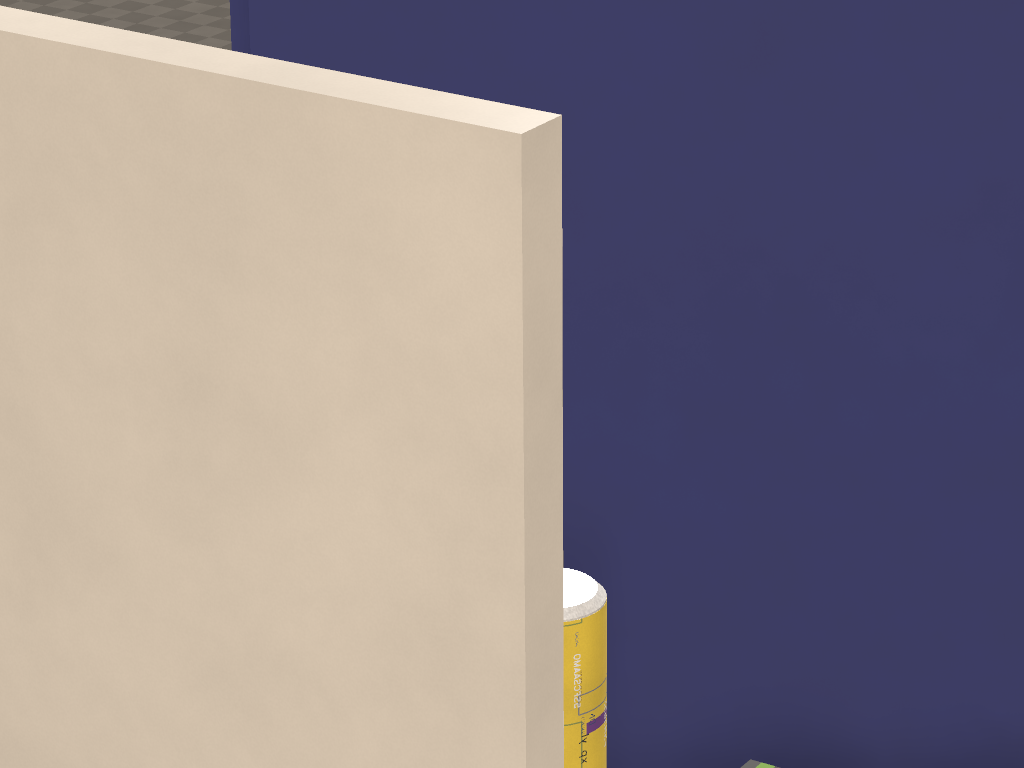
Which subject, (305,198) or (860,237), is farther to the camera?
(860,237)

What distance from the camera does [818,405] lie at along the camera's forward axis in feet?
5.448

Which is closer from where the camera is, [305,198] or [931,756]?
[305,198]

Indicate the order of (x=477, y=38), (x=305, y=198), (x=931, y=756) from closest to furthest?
(x=305, y=198) < (x=477, y=38) < (x=931, y=756)

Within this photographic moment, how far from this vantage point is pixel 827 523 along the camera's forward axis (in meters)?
1.683

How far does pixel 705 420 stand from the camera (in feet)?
5.460

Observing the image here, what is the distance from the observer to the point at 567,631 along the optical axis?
1.616 m

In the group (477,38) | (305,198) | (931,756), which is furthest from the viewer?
(931,756)

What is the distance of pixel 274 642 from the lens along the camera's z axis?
3.554 feet

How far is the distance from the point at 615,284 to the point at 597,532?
12.4 cm

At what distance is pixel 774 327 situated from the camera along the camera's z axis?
1.647 meters

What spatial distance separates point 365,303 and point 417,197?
4.0 cm

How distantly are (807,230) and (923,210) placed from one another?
2.08 inches

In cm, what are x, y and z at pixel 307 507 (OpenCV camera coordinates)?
(-6.0, 3.6, 105.8)

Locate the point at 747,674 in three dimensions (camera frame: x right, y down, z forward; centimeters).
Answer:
(11.2, 13.8, 171.3)

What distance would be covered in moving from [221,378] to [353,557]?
0.215 feet

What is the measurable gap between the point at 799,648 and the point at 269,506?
0.679 meters

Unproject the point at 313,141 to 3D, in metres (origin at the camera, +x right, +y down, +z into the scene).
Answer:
(-0.056, -0.068, 1.012)

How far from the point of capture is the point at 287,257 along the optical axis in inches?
40.61

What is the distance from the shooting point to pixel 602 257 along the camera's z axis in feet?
5.365

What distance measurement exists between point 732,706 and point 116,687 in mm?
636

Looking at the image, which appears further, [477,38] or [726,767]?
[726,767]

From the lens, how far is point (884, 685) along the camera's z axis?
1714 mm
